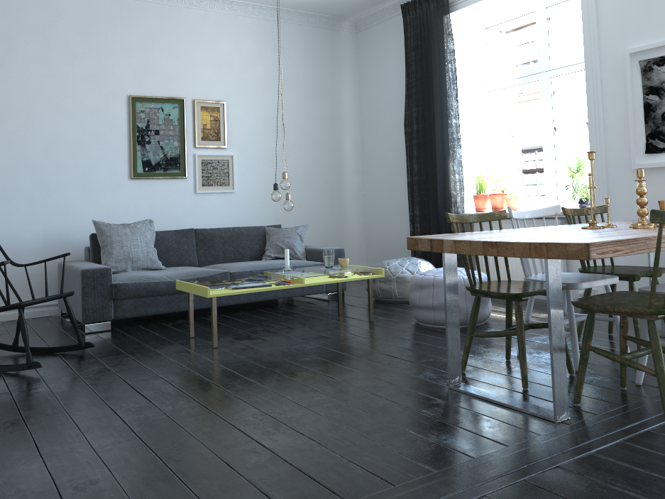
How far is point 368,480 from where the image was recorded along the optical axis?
2.10 metres

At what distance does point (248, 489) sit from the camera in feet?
6.82

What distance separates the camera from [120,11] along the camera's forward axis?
19.2 ft

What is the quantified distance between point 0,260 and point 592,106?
5087 millimetres

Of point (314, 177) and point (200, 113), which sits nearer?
point (200, 113)

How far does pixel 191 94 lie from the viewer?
628 centimetres

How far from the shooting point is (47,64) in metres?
5.54

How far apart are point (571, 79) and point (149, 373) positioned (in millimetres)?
4315

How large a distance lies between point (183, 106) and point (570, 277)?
4248 millimetres

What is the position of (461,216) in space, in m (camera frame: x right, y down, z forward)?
(0.69, -0.18, 3.35)

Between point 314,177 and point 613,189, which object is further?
point 314,177

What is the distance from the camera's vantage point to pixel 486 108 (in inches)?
250

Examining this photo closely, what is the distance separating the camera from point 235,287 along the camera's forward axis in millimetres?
4199

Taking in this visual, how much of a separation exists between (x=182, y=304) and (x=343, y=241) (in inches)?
104

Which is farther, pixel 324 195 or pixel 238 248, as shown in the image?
pixel 324 195

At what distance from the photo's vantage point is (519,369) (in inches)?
131

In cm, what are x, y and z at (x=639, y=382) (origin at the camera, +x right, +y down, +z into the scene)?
(142, 61, 298)

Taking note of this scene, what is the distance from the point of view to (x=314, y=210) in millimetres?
7131

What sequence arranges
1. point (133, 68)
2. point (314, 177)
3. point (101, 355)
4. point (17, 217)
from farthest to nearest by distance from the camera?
point (314, 177)
point (133, 68)
point (17, 217)
point (101, 355)

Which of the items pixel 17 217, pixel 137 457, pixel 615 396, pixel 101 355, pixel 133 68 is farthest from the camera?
pixel 133 68

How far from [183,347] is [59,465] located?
1864 millimetres

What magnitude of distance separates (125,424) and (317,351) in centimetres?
144

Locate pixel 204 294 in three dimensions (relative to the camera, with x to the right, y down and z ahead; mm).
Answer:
(-817, 279, 4046)
